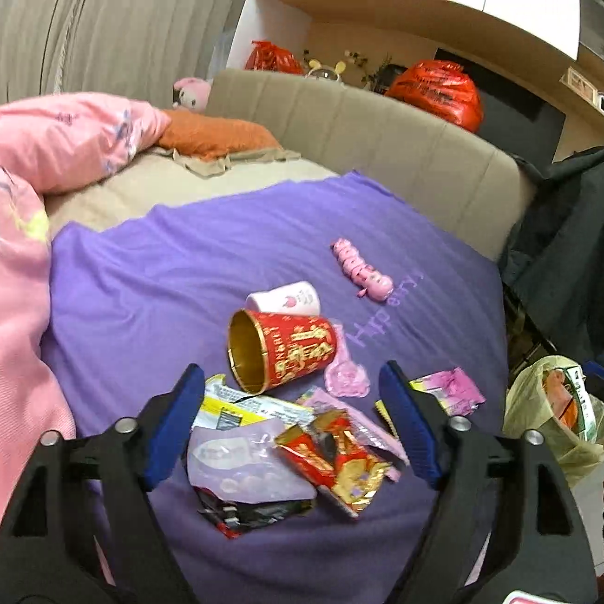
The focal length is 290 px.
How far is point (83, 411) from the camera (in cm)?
16.9
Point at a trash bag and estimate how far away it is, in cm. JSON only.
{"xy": [438, 87], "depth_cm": 68.3}
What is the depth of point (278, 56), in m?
1.005
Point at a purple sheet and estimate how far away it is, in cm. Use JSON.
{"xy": [144, 294], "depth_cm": 28.3}
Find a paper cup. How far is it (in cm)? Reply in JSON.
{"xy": [271, 349], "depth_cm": 21.1}
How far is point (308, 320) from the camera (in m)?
0.254
